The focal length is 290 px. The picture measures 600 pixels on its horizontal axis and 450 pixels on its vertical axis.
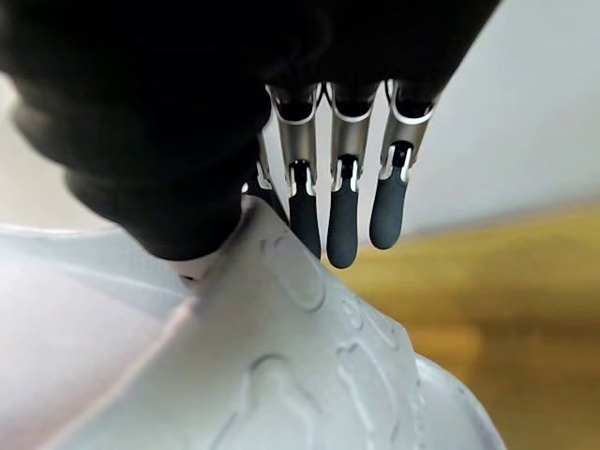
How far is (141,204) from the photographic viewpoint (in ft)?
0.205

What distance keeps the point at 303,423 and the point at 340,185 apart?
9.9 centimetres

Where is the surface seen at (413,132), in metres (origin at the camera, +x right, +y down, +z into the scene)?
(0.048, -0.041, 0.112)

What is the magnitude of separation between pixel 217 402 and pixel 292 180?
95mm

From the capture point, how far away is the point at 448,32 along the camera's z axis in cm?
5.5

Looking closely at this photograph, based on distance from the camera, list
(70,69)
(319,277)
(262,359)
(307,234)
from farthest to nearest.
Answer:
(307,234) → (319,277) → (262,359) → (70,69)

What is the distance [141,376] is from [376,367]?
68 millimetres

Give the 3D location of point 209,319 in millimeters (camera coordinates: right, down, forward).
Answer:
(-18, 18, 69)

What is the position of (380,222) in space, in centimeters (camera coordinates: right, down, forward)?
(4.3, -0.8, 13.5)

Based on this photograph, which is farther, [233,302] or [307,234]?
[307,234]

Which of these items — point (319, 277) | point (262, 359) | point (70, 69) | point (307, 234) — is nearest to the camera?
point (70, 69)

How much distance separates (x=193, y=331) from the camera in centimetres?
6.7

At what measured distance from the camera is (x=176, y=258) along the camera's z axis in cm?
8.3

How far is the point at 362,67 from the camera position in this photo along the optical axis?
6.2 cm

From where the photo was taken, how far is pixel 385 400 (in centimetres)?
9.1

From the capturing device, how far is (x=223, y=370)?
64 mm

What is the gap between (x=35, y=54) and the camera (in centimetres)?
4.4

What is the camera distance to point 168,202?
2.49 inches

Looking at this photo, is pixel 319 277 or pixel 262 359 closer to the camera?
pixel 262 359

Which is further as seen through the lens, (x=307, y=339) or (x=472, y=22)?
(x=307, y=339)

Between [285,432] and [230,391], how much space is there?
1.6 cm

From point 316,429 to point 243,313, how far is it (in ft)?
0.105
